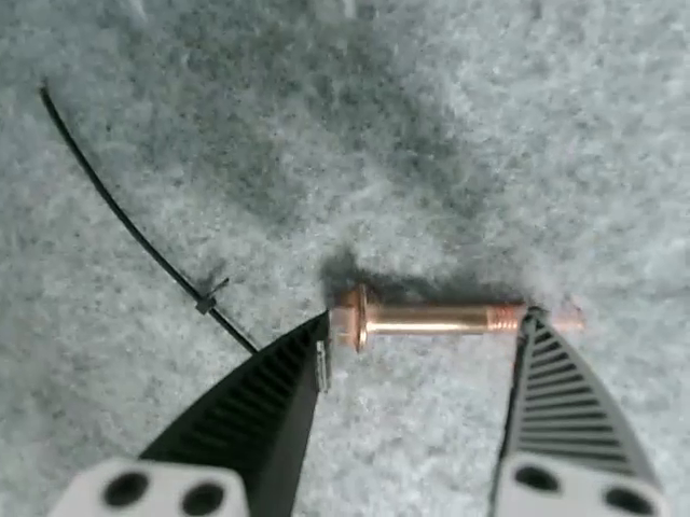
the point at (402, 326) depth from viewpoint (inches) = 6.0
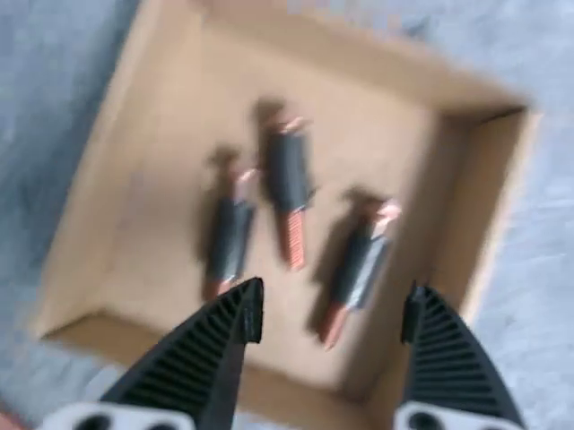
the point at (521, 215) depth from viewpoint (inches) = 8.4
